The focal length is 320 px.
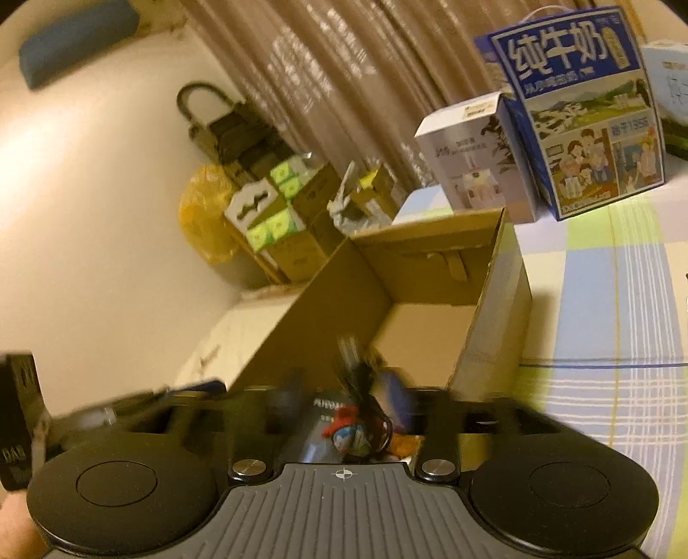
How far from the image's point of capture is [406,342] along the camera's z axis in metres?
0.404

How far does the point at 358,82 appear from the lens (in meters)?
1.325

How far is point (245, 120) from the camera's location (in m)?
1.709

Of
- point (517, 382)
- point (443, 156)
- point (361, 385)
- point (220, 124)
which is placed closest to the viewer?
point (361, 385)

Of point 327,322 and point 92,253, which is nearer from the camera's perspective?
point 327,322

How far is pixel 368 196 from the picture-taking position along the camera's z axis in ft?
3.641

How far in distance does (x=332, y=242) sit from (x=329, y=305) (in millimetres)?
908

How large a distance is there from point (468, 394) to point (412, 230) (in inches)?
8.27

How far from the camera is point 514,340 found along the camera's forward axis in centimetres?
26.6

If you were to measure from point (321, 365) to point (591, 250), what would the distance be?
0.378 meters

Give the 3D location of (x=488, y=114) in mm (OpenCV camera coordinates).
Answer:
(187, -238, 337)

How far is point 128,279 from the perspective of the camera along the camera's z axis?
131.3 centimetres

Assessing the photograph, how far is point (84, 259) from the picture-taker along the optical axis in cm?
114.9

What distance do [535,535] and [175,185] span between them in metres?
1.811

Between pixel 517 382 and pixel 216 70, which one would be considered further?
pixel 216 70

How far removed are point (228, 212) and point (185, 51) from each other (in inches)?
49.92

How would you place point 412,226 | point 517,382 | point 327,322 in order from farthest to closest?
point 327,322, point 412,226, point 517,382

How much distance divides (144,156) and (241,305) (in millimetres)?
980

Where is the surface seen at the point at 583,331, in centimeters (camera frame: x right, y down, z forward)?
(24.6, 3.5, 26.3)

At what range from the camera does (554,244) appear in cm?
36.7

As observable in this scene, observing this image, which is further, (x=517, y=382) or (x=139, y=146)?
(x=139, y=146)

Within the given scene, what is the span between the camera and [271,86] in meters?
1.546

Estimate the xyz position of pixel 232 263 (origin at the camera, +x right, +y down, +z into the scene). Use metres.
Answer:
(-0.614, -0.184, 1.685)
